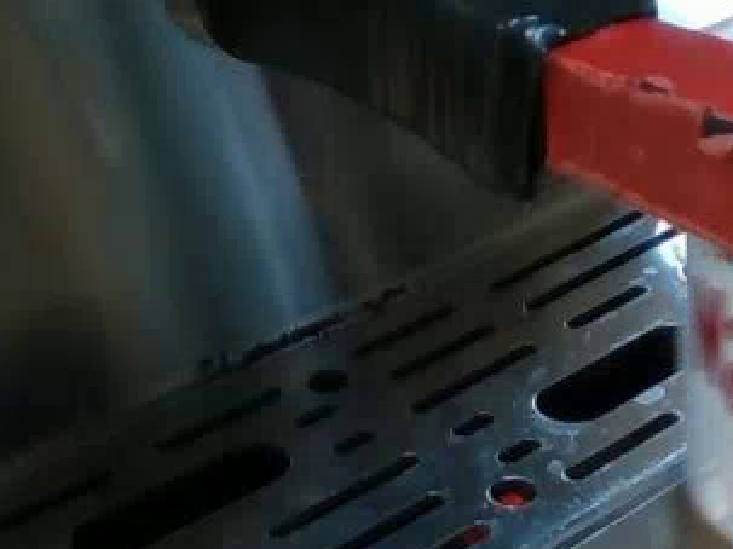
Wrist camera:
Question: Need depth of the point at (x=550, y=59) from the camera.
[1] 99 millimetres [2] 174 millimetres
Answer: [2]

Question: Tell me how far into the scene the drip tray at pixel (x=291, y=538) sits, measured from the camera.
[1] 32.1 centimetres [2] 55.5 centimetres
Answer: [1]

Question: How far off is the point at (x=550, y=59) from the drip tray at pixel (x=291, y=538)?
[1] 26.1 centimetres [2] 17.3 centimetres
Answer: [2]

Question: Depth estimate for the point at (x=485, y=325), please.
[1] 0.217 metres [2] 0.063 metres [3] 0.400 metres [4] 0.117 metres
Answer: [3]

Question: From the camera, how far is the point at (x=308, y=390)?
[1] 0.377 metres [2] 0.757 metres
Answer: [1]

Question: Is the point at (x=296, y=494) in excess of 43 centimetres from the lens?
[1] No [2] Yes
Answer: [1]

